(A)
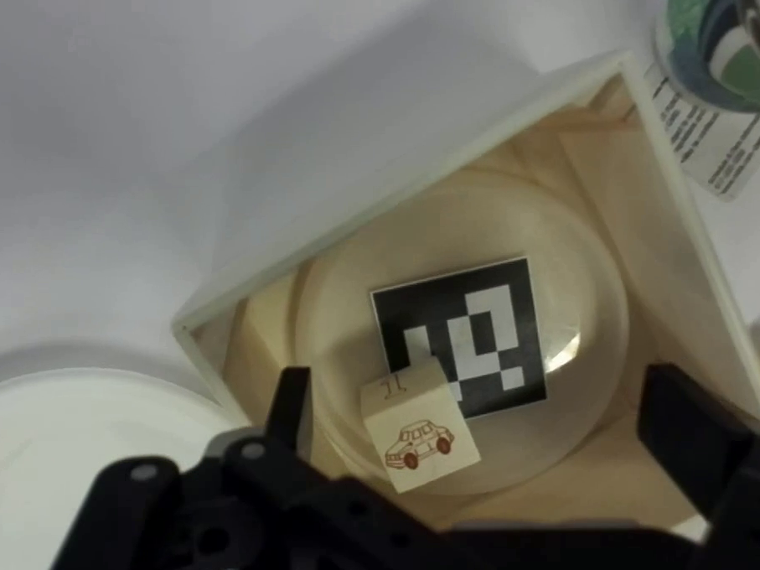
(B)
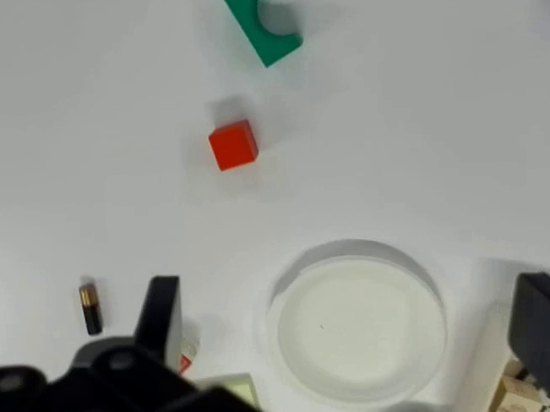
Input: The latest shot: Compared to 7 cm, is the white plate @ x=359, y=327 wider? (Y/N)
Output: Y
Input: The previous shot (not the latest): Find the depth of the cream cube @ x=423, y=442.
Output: approx. 20.3 cm
